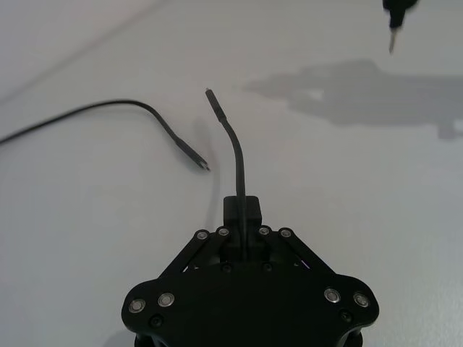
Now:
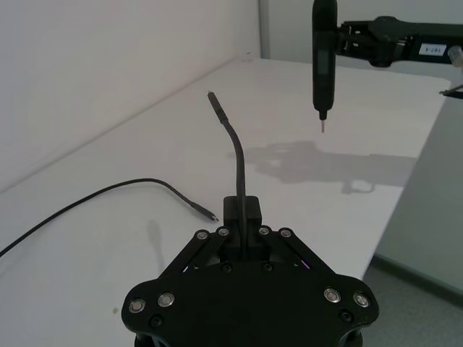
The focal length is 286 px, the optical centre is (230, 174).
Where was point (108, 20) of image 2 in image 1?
out of view
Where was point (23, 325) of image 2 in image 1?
out of view
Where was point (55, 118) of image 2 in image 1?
out of view
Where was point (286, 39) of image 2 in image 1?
out of view
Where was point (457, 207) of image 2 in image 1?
out of view
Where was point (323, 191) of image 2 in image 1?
[393, 133]
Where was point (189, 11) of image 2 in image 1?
out of view
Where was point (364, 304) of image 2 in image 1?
on the gripper
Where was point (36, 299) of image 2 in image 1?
out of view
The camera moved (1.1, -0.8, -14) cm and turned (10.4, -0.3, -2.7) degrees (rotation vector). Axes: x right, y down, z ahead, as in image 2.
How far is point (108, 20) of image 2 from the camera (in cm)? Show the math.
Match in image 1: out of view, so can't triangulate
Estimated depth ≈ 48.3 cm
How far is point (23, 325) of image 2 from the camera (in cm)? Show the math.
Match in image 1: out of view, so can't triangulate
Estimated depth ≈ 25.5 cm
